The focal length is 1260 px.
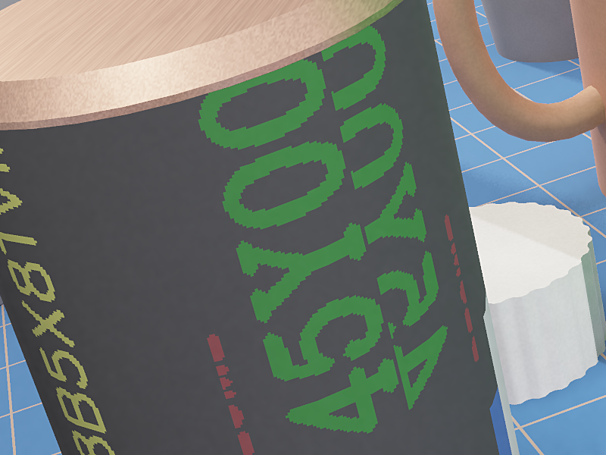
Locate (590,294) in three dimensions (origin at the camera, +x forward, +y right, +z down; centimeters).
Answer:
(26.5, 6.1, 1.4)

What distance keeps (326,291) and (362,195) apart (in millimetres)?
14

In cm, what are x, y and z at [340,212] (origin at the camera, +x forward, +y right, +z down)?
(16.4, 0.5, -0.2)

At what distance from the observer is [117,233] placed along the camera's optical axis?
0.159 m

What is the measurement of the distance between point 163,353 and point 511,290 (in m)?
0.108

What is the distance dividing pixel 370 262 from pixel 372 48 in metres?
0.028

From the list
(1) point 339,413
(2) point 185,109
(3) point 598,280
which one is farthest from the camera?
(3) point 598,280

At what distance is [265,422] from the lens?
171 millimetres

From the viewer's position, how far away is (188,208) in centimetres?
15.7

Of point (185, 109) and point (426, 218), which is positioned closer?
point (185, 109)

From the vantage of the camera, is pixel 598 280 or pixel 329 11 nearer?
pixel 329 11

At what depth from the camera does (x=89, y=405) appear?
0.582ft

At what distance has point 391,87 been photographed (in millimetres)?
166

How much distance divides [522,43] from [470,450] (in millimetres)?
279

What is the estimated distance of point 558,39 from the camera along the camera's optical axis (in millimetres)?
437

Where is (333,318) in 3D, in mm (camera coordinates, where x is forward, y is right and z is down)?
(168, 4, 12)

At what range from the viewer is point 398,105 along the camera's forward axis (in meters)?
0.168

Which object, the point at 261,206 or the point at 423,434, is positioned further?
the point at 423,434

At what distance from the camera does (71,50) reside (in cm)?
16.6

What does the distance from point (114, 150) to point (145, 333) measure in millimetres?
26

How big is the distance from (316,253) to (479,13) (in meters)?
0.371

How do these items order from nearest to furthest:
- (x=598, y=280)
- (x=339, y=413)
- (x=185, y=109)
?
(x=185, y=109) < (x=339, y=413) < (x=598, y=280)

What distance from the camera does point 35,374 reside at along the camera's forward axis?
18.8cm
